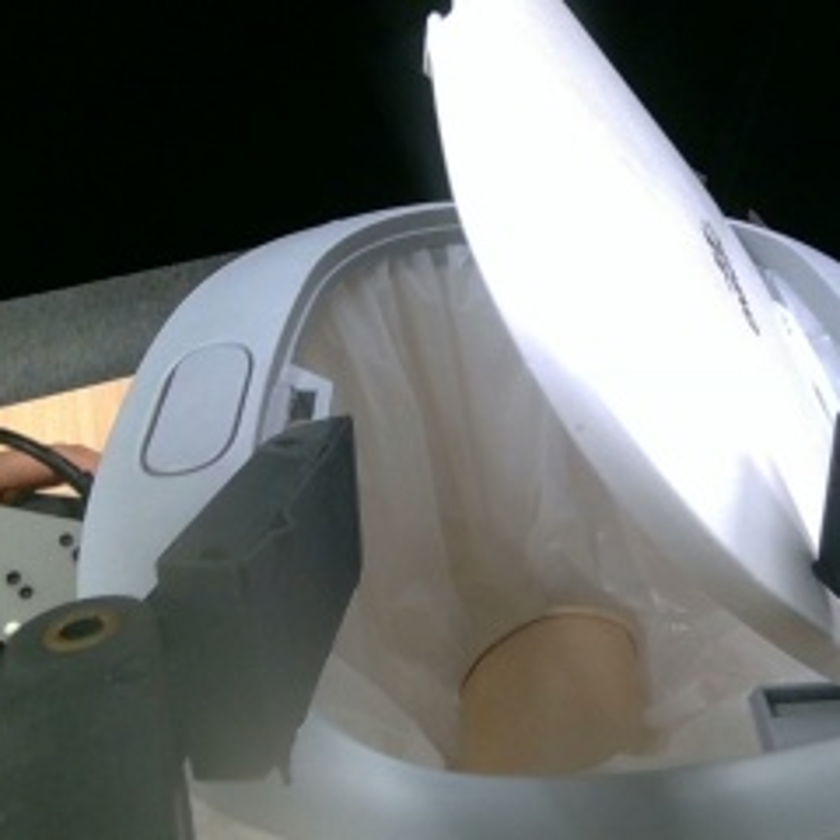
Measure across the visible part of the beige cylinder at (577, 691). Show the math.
Real size ≈ 7.3 cm
Edge pixels: (460, 691), (645, 691)
Size in the image = 645 − 460 = 185 px
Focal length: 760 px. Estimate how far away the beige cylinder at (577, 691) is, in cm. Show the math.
Depth = focal length × real size / size in the image = 760 × 7.3 / 185 = 30.0 cm
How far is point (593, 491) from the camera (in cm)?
29.2
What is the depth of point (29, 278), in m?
1.43
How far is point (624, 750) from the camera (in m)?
0.27
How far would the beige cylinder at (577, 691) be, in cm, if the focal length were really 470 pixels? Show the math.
Depth = focal length × real size / size in the image = 470 × 7.3 / 185 = 18.5 cm
